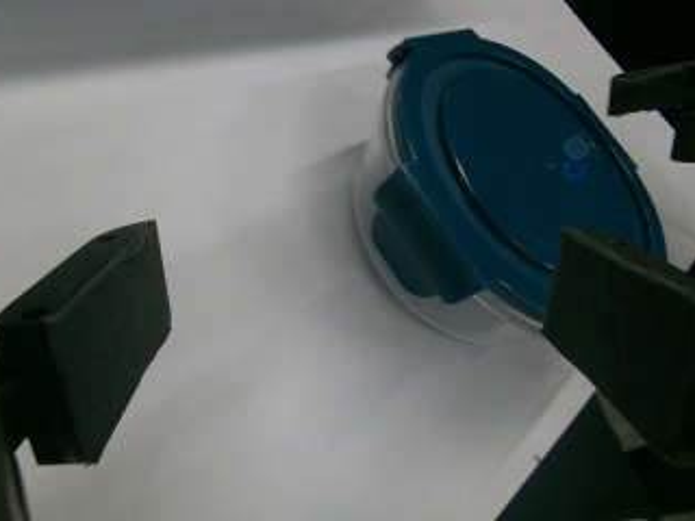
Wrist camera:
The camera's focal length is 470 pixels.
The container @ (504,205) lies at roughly 17.5 centimeters from the camera.
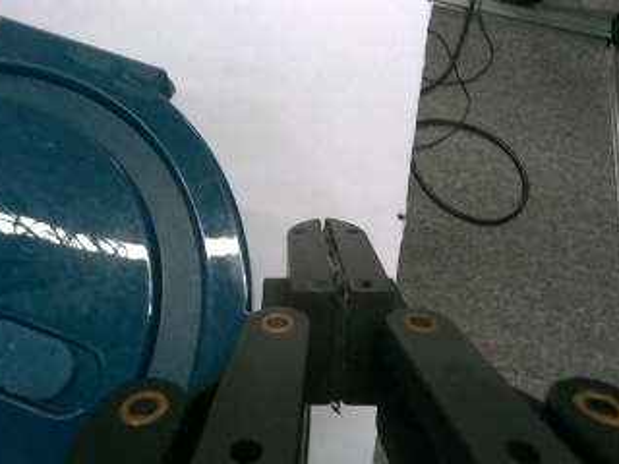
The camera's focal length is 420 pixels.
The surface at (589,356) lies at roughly 92.6 centimeters from the camera.
